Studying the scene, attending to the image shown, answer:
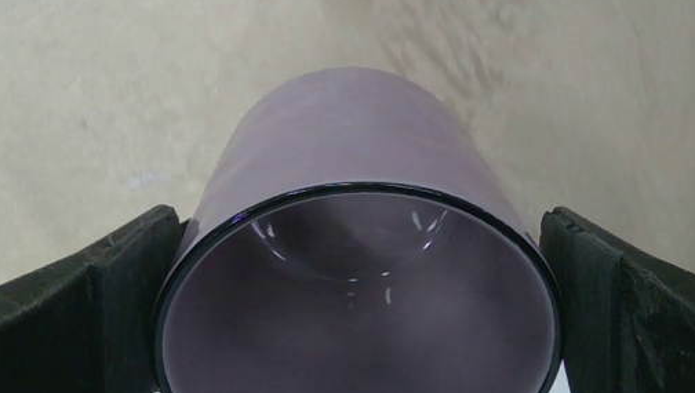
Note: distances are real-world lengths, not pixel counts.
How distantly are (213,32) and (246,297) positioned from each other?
131 mm

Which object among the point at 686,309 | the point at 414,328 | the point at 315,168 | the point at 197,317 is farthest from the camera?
the point at 414,328

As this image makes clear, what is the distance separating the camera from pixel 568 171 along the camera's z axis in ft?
0.883

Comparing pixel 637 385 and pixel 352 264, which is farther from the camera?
pixel 352 264

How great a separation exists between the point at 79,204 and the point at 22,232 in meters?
0.031

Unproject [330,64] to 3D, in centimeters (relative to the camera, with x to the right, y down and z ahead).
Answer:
(-0.7, -5.7, 25.5)

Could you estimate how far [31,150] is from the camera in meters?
0.270

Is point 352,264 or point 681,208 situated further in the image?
point 681,208

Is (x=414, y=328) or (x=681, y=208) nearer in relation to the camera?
(x=414, y=328)

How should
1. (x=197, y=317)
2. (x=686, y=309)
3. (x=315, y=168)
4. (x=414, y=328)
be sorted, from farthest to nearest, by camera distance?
(x=414, y=328) > (x=197, y=317) > (x=315, y=168) > (x=686, y=309)

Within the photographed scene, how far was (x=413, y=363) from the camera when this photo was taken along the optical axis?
0.165 metres

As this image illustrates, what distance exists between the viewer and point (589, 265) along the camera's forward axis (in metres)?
0.118

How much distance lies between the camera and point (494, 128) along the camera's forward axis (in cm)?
26.3

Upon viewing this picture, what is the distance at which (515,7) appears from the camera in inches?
9.64

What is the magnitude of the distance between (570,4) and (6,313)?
234 millimetres

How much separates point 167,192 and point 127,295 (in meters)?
0.166

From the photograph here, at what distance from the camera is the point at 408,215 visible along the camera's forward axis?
0.616ft

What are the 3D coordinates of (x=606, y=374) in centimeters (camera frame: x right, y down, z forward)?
(4.8, 3.3, 11.1)

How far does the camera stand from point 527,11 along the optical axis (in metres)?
0.245

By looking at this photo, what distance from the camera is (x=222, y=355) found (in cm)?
15.0

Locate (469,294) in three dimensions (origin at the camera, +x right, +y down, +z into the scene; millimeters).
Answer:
(34, 27, 167)

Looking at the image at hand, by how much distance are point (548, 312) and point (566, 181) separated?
157 mm

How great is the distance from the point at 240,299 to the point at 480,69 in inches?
5.89
